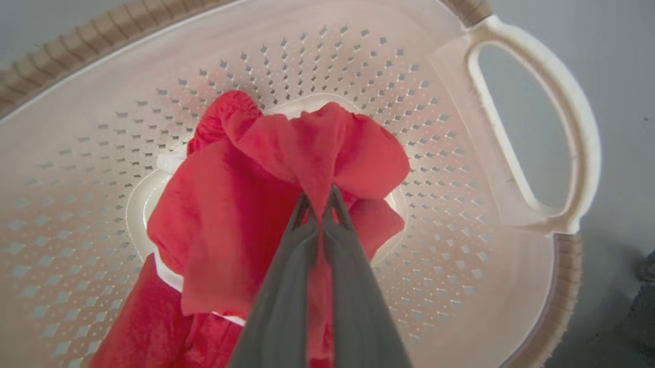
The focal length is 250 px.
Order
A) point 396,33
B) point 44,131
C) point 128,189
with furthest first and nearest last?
point 128,189 > point 396,33 > point 44,131

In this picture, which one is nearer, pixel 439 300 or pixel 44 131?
pixel 44 131

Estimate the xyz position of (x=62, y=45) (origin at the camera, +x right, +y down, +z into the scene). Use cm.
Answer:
(-10.2, -5.1, 9.2)

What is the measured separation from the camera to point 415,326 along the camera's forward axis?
18.5 centimetres

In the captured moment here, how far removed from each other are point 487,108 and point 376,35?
0.083 m

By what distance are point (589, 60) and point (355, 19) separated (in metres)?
0.336

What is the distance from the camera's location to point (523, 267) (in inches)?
6.26

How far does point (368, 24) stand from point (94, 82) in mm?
147

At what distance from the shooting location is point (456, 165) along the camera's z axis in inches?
7.87

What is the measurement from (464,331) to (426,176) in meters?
0.126

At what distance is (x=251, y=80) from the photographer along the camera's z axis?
0.570 feet

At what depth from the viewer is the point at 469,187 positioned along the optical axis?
7.67 inches

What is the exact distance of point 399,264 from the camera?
24.8 centimetres

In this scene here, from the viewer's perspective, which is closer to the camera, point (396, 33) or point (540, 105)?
point (396, 33)

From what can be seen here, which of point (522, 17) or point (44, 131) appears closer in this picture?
point (44, 131)

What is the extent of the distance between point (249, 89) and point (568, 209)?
0.209 m

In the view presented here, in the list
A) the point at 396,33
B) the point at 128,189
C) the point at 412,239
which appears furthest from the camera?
the point at 412,239

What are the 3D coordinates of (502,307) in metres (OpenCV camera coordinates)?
(0.115, 0.084, 0.158)

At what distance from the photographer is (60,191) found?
0.148 m

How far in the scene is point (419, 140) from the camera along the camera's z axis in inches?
8.73

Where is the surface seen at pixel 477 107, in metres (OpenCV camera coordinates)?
(0.097, -0.045, 0.159)

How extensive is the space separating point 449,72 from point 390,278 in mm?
184

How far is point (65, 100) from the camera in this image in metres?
0.114
